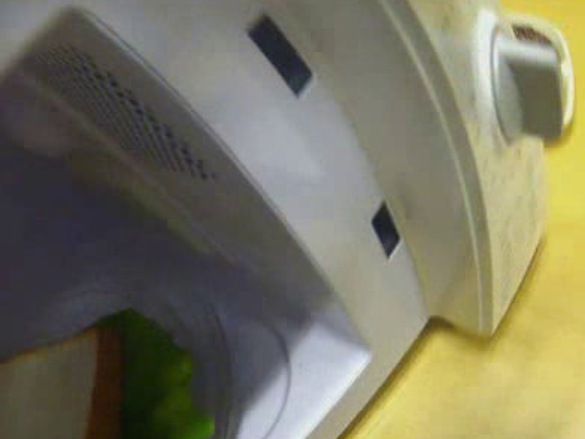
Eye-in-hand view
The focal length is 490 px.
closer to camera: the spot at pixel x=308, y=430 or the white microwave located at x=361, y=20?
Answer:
the white microwave located at x=361, y=20
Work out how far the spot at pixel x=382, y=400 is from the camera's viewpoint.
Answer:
around 22.6 cm
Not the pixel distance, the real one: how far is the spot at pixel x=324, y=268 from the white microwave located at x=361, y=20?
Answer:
around 8.5 cm
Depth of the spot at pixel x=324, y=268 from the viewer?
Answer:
around 15.3 cm
